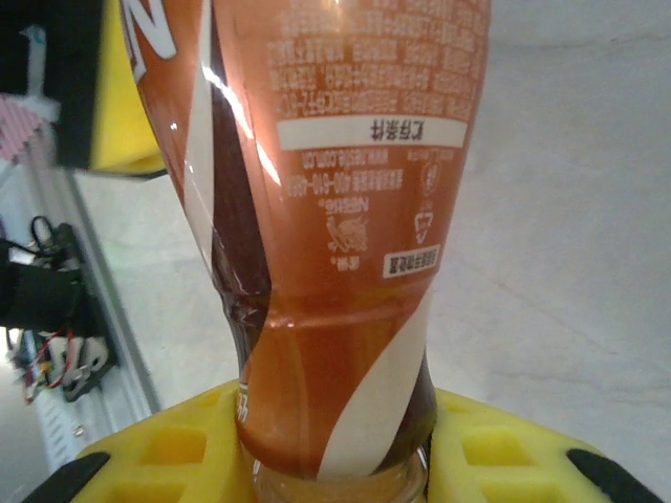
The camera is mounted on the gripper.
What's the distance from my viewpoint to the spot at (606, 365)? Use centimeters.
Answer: 19.9 centimeters
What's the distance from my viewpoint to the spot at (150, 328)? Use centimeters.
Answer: 36.3 centimeters
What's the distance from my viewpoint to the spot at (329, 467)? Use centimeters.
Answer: 6.1 centimeters
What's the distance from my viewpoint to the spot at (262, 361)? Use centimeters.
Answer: 6.2 centimeters
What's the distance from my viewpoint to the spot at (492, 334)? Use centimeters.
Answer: 22.7 centimeters
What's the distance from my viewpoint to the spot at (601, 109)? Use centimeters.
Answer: 22.9 centimeters
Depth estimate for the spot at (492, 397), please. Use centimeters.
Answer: 21.9 centimeters
